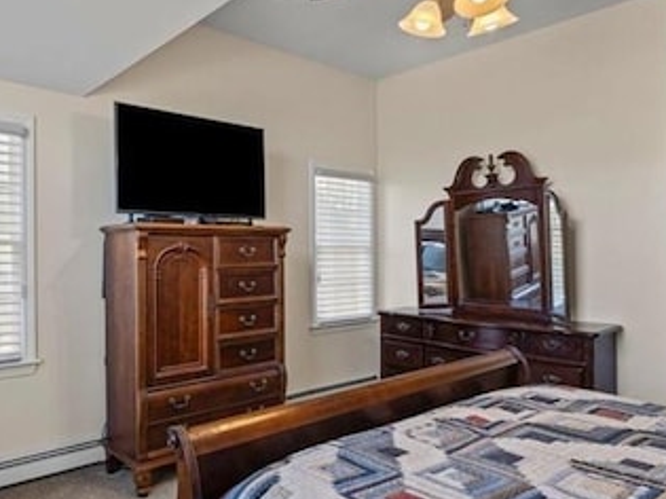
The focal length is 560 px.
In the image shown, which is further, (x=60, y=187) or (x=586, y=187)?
(x=586, y=187)

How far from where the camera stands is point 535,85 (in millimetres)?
4379

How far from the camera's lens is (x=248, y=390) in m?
3.44

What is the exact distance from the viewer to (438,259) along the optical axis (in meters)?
4.75

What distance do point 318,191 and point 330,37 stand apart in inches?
48.5

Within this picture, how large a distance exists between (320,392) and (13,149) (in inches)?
119

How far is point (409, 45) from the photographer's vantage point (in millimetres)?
4553

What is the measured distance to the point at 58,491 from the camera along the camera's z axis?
294 cm

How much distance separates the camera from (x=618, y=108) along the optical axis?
4018 millimetres

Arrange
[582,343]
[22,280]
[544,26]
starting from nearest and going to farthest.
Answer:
[22,280] → [582,343] → [544,26]

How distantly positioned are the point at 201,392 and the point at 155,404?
30 centimetres

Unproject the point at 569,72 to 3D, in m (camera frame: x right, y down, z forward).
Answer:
(1.60, -1.22, 4.23)

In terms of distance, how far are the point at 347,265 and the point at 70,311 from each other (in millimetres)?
2500

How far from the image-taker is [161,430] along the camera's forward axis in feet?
9.96

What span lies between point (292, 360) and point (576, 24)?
3.18m

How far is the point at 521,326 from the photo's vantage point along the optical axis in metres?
3.86

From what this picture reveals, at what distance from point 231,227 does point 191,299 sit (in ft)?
1.67

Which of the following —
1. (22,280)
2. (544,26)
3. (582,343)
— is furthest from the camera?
(544,26)

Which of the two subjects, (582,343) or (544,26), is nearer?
(582,343)

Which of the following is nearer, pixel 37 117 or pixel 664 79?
pixel 37 117

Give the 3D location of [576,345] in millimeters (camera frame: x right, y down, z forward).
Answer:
(1438, 593, 3672)

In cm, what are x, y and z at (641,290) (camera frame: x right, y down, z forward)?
(192, 27, 392)

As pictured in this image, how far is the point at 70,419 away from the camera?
3.25m
